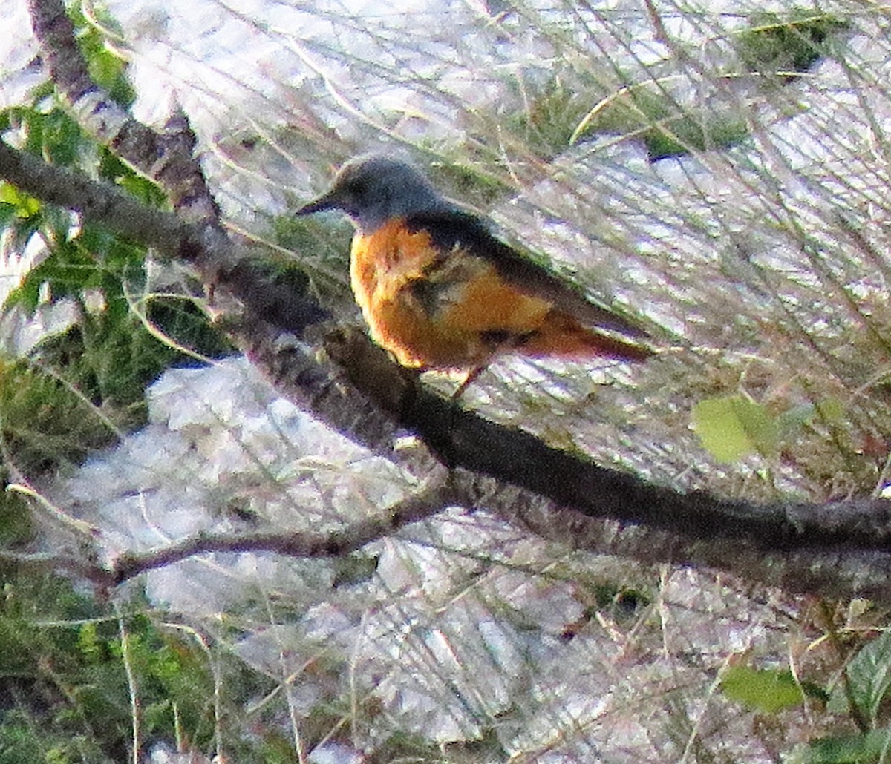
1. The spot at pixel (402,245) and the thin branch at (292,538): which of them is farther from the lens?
the spot at pixel (402,245)
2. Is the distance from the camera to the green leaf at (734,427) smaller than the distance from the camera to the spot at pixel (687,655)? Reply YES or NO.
YES
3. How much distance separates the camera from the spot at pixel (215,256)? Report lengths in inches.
37.1 in
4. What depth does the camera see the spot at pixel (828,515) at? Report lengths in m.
0.911 m
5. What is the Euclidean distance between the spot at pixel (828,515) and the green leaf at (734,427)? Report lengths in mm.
77 mm
